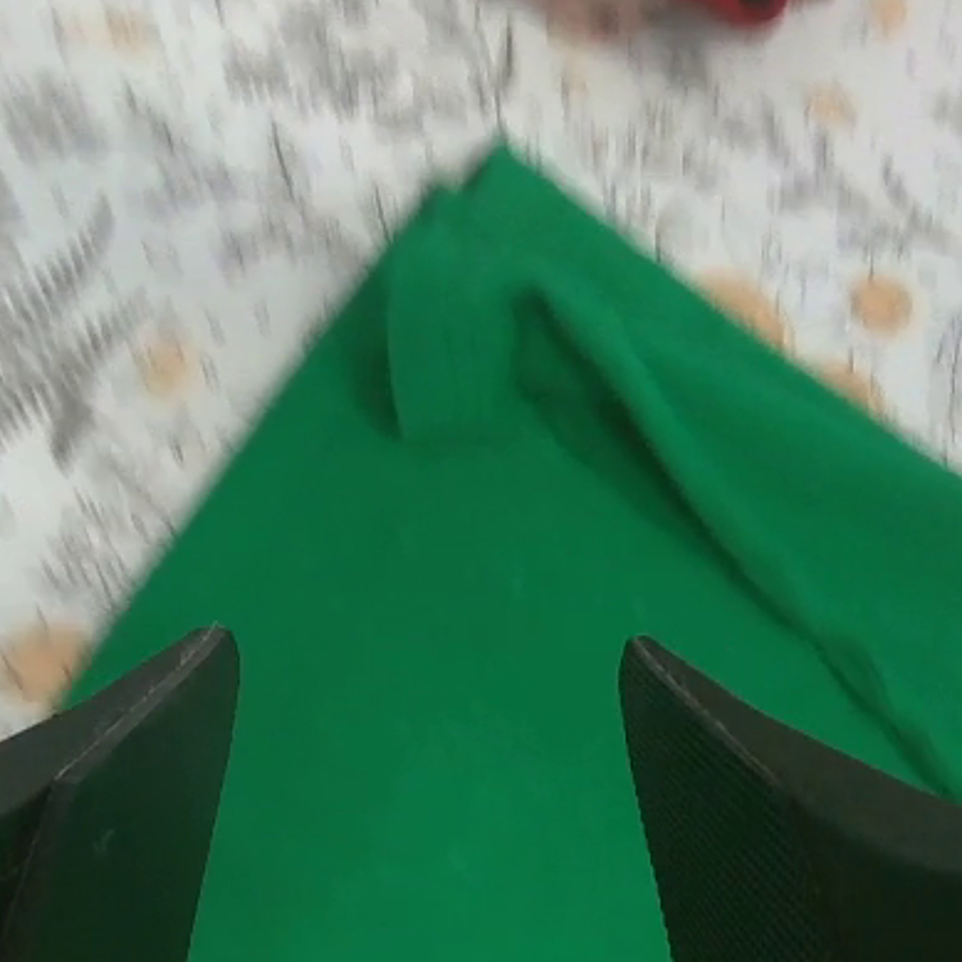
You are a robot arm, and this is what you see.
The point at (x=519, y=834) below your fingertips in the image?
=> yes
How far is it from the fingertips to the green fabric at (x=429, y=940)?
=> 12.4 cm
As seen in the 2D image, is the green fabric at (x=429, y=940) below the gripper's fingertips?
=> yes
